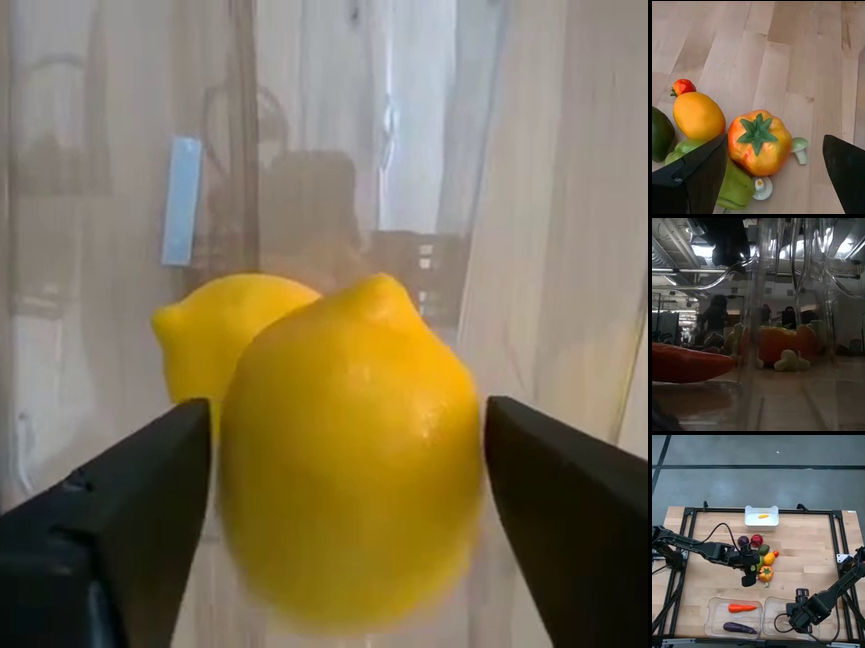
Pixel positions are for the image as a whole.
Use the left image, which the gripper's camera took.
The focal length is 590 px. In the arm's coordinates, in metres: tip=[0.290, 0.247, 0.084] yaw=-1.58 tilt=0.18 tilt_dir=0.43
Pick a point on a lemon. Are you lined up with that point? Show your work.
Lemon: at (351, 473)
Where the gripper would land: (361, 425)
Offset right in the picture ≈ -0.002 m
Offset up in the picture ≈ 0.000 m
Picture right, in the arm's axes = (cos(yaw), sin(yaw)) = (cos(-1.58), sin(-1.58)) = (-0.009, -1.000)
Picture up, in the arm's axes = (-sin(yaw), cos(yaw)) = (1.000, -0.009)
Move = offset right × picture right + offset up × picture up = -0.002 × (-0.009, -1.000) + 0.000 × (1.000, -0.009) = (0.000, 0.002) m
Target = tip + move = (0.290, 0.247) + (0.000, 0.002) = (0.290, 0.249) m
Length of the move = √(0.000² + 0.002²) = 0.002 m
Lined up (within 0.02 m)? 0.002 < 0.02, so yes
